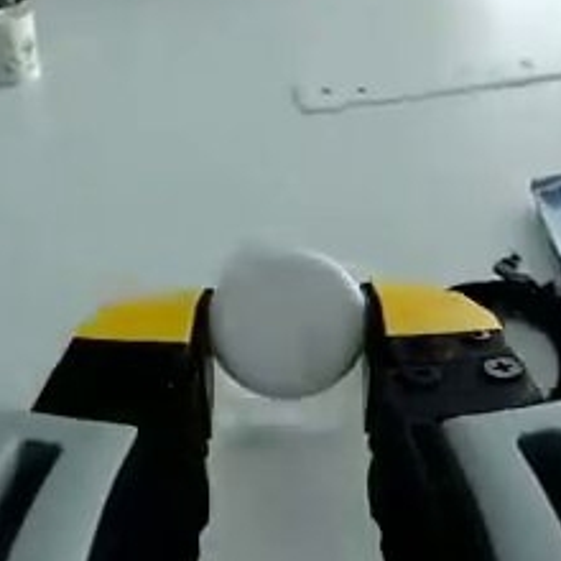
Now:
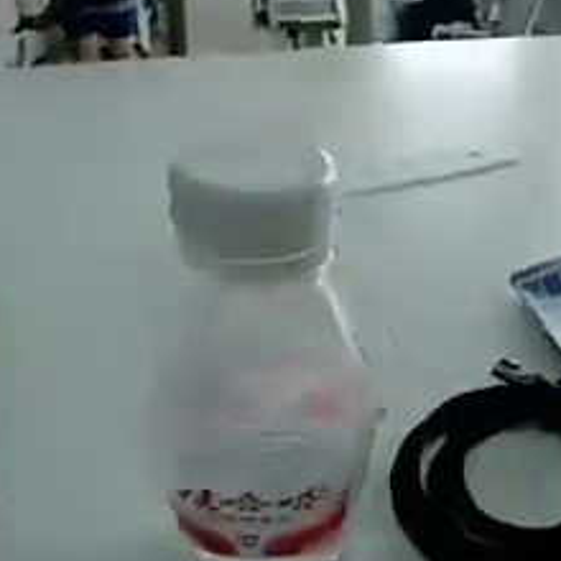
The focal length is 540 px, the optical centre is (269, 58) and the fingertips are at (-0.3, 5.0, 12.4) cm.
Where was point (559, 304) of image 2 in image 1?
out of view
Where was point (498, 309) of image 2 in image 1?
[516, 211]
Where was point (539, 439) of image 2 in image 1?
[523, 332]
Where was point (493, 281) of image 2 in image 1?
[517, 185]
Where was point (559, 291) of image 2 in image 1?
out of view
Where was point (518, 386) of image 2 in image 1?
[511, 283]
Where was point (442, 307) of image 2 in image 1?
[468, 203]
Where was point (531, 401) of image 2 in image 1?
[521, 297]
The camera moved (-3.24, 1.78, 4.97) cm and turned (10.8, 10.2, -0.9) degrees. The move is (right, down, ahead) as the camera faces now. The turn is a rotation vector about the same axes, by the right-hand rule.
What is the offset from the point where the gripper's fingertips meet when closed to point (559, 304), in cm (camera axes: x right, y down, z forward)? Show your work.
Same point in image 1: out of view, so can't triangulate
Depth by eye ≈ 27.3 cm
Right of the camera ≈ 17.9 cm
Down from the camera ≈ 15.2 cm
Offset = (right, down, depth) - fingertips = (17.9, 15.2, 27.3) - (-0.3, 5.0, 12.4) = (18.2, 10.2, 14.9) cm
Would the fingertips close on that exact spot? no
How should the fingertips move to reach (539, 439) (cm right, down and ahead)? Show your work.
Same point in image 1: (523, 332)
Lens distortion: too large to triangulate
Depth by eye ≈ 18.2 cm
Right of the camera ≈ 12.7 cm
Down from the camera ≈ 17.9 cm
Offset = (right, down, depth) - fingertips = (12.7, 17.9, 18.2) - (-0.3, 5.0, 12.4) = (13.0, 12.9, 5.8) cm
Would the fingertips close on that exact spot? no
